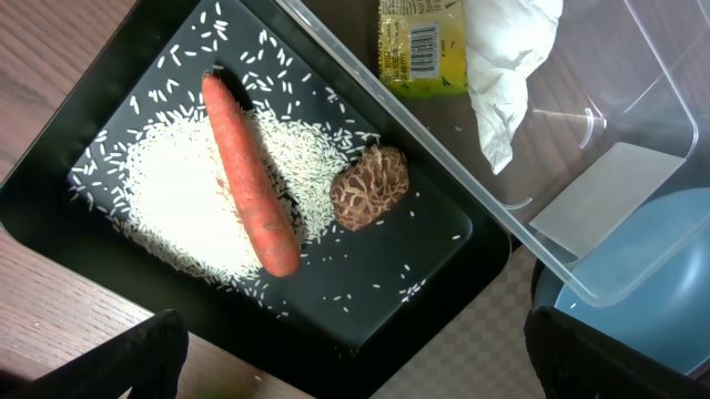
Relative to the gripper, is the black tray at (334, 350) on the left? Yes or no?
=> yes
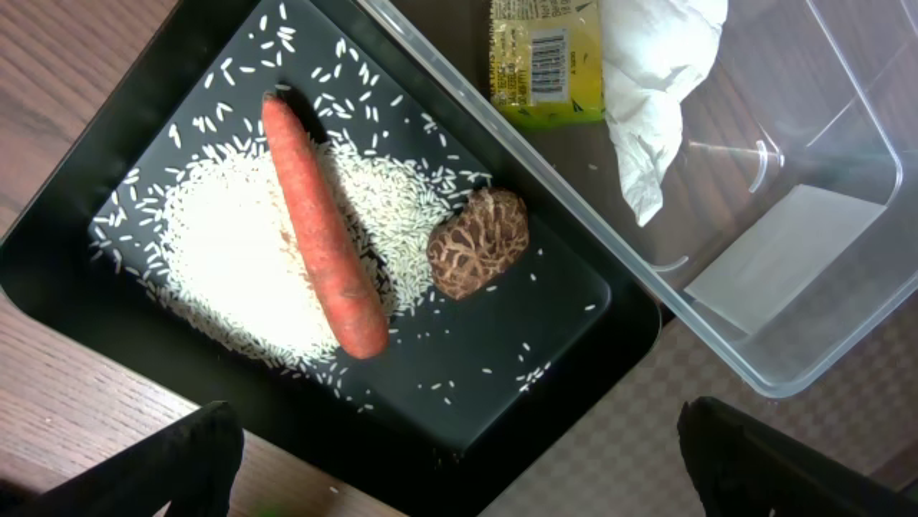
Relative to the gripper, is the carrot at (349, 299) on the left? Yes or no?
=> yes
